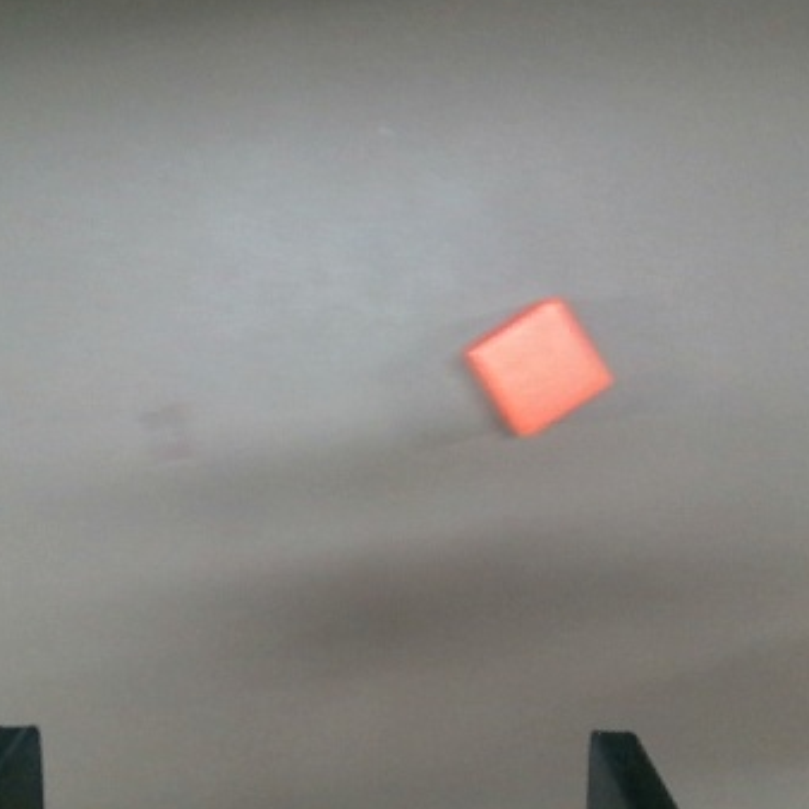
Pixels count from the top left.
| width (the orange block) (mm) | 53 |
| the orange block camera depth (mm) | 441 |
